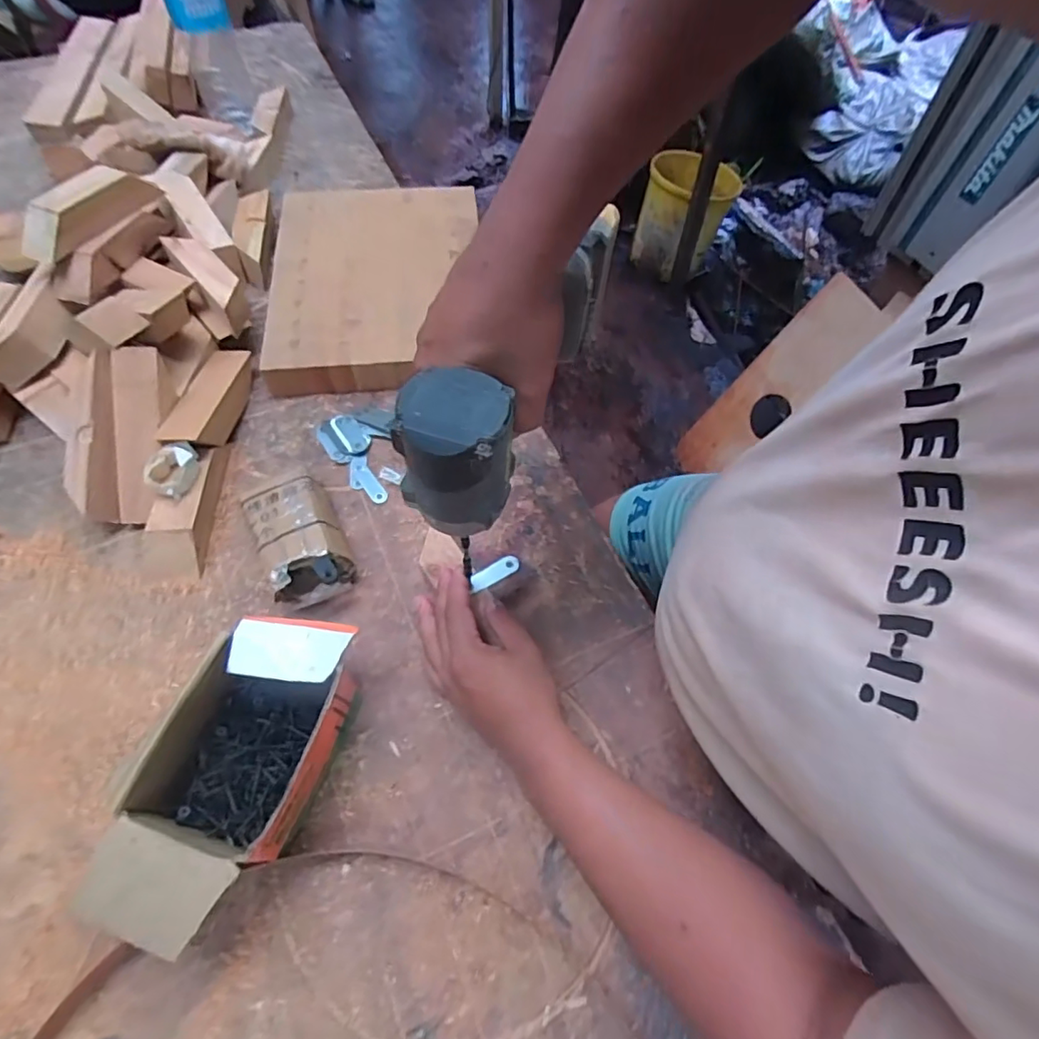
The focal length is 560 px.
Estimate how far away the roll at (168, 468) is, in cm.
52.2
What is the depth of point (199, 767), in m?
0.368
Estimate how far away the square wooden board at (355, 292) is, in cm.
70.7
